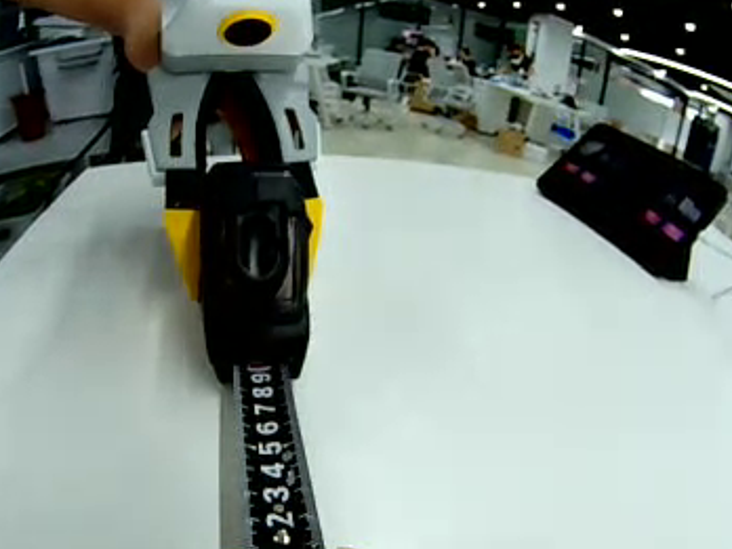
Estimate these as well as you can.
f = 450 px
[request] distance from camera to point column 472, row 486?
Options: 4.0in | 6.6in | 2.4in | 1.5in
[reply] 6.6in
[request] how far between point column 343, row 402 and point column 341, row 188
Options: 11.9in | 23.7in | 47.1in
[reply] 11.9in
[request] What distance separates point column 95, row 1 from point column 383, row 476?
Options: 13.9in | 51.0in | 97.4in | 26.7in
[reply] 13.9in
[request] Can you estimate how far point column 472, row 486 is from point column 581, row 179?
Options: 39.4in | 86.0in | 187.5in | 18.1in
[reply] 18.1in
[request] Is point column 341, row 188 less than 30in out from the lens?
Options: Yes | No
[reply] Yes
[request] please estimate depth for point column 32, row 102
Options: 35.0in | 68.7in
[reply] 35.0in
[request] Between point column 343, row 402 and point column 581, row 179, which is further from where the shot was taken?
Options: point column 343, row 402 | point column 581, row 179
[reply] point column 581, row 179
